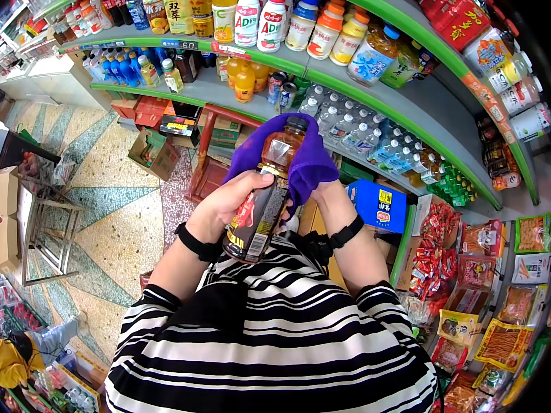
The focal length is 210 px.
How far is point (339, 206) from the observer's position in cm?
34.9

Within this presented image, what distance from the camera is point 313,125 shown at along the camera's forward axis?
0.920ft

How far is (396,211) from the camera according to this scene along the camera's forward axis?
84.5cm

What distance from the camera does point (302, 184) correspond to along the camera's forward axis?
27.8 centimetres

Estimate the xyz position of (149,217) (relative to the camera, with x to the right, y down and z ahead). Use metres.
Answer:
(-0.822, 0.070, 1.212)

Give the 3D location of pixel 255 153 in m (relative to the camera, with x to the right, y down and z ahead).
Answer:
(-0.029, -0.078, 0.305)

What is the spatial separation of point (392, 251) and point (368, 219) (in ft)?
1.750

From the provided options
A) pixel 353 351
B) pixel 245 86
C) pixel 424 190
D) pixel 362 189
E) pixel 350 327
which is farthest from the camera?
pixel 424 190

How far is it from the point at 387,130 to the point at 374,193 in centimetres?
27.9

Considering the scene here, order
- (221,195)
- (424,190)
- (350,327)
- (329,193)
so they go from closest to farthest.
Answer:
(350,327) < (221,195) < (329,193) < (424,190)

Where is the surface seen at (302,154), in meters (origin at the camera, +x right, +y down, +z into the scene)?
(0.034, -0.065, 0.258)

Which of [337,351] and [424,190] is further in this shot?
[424,190]

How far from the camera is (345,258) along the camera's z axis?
0.362 meters

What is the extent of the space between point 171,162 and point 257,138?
1.097m

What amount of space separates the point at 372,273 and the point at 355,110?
26.87 inches

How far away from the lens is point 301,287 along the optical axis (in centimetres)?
30.7

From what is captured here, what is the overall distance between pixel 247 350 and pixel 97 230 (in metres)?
1.511

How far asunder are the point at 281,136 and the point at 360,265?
0.830 feet

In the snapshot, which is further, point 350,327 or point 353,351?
point 350,327

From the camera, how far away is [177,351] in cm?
17.3

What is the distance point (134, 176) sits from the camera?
1.204m

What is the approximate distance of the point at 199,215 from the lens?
12.32 inches

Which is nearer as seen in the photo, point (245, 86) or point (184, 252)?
point (184, 252)
